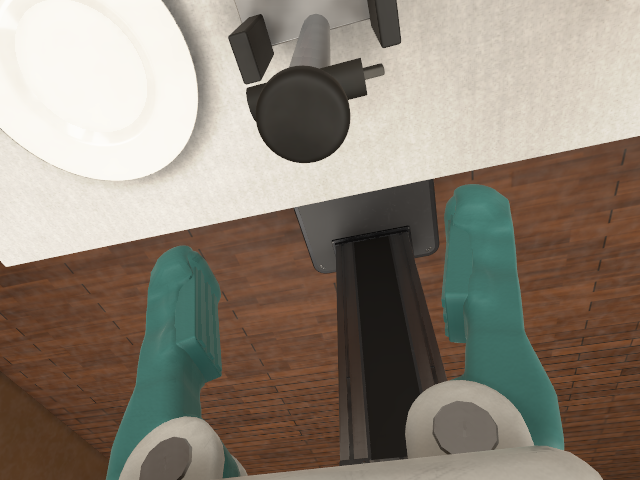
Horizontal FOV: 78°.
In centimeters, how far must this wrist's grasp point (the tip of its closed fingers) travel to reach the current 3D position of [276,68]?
37.3

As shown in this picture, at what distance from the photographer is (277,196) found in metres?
0.538

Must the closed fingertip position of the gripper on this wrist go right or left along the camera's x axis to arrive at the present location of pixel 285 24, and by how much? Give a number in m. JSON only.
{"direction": "left", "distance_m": 0.031}

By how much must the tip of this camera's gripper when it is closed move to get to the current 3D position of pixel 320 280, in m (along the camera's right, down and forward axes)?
(0.001, 0.168, 1.525)

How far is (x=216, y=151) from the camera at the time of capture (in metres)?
0.500

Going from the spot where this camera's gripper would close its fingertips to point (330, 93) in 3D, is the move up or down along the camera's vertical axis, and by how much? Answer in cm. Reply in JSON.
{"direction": "up", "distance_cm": 5.3}

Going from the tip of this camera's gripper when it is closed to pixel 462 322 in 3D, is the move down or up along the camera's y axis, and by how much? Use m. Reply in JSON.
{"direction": "down", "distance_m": 0.017}

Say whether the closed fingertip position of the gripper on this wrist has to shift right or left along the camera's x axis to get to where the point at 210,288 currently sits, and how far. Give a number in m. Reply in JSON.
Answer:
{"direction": "left", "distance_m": 0.035}

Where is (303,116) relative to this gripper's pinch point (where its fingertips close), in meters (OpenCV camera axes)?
(-0.007, -0.047, 0.022)

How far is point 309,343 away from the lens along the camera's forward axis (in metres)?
1.896

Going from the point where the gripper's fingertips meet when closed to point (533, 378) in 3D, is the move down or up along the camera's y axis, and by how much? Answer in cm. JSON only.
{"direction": "down", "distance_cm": 2.2}

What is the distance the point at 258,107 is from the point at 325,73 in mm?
27

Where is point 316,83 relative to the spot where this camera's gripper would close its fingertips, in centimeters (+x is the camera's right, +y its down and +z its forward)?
(-0.2, -5.6, 1.5)

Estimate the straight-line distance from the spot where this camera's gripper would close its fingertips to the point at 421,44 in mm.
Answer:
381

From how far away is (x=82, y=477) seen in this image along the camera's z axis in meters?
2.443

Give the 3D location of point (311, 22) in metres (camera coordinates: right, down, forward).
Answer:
(-0.006, -0.147, 0.266)

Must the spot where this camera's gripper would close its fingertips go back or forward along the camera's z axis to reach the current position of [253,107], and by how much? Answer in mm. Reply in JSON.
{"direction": "forward", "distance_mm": 52}

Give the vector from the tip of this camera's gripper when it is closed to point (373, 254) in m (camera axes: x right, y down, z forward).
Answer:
(0.151, 0.040, 1.001)

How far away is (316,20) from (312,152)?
6.56 inches
